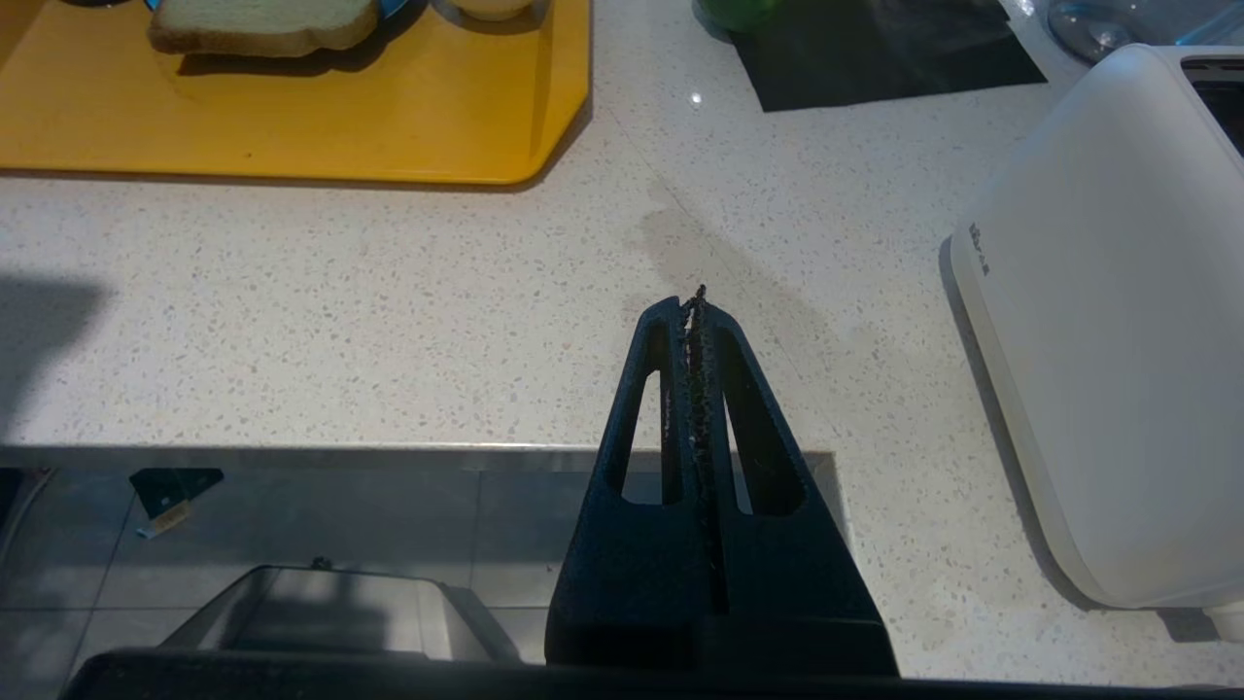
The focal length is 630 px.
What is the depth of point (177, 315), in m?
0.349
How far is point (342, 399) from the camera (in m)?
0.335
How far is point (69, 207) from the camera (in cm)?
37.6
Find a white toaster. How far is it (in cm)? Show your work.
Location: (1119, 320)
Edges: (1097, 63), (1097, 601)
Size in pixels = 601 - 63 = 538 px
Actual size ≈ 24.6 cm
Depth = focal length * actual size / size in pixels = 630 * 24.6 / 538 = 28.8 cm
